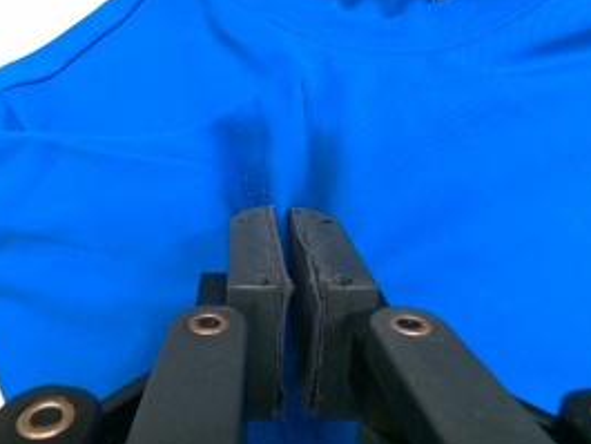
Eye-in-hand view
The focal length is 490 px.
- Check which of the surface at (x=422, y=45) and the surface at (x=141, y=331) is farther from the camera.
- The surface at (x=422, y=45)
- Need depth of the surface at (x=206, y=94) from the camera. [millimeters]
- 145 mm
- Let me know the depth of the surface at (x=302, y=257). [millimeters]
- 92 mm
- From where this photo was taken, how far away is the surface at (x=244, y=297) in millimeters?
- 81 mm
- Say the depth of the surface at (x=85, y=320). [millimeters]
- 102 mm
